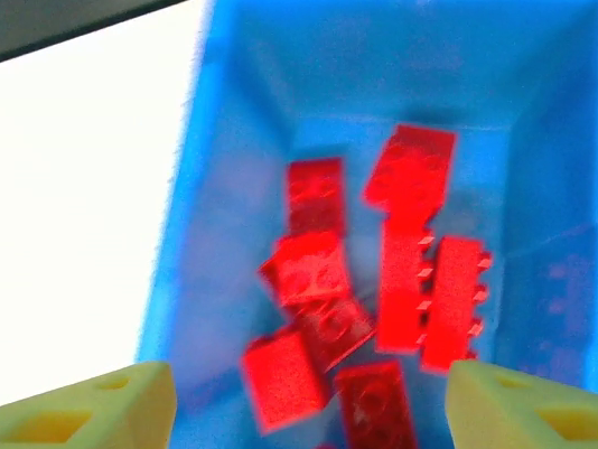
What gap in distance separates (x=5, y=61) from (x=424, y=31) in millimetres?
329

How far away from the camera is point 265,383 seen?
21.6 centimetres

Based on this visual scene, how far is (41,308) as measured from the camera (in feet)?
0.95

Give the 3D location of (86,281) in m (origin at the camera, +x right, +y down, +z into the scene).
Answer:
(-0.139, 0.037, 0.287)

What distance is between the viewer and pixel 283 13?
174mm

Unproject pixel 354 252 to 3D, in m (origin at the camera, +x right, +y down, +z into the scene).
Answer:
(0.031, 0.016, 0.247)

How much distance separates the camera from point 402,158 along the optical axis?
0.20 m

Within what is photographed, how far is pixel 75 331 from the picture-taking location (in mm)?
282

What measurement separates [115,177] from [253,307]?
14.2cm

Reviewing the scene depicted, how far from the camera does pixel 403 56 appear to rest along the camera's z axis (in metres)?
0.19

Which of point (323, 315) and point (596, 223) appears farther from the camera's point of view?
point (323, 315)

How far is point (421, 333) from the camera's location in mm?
208

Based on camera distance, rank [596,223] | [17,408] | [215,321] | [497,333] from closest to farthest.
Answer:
[17,408] → [596,223] → [215,321] → [497,333]

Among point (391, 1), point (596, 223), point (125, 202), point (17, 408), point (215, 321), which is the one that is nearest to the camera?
point (17, 408)

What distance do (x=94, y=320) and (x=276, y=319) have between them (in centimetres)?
12.4

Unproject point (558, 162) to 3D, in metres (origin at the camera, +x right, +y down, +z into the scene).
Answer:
(0.100, -0.024, 0.167)

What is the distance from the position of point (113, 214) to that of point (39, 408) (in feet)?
0.78

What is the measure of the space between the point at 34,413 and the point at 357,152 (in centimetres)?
21.4

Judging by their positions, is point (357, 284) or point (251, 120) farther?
point (357, 284)

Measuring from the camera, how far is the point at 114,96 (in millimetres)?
310

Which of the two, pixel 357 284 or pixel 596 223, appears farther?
pixel 357 284

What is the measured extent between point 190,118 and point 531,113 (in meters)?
0.15

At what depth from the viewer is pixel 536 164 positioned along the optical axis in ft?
0.63
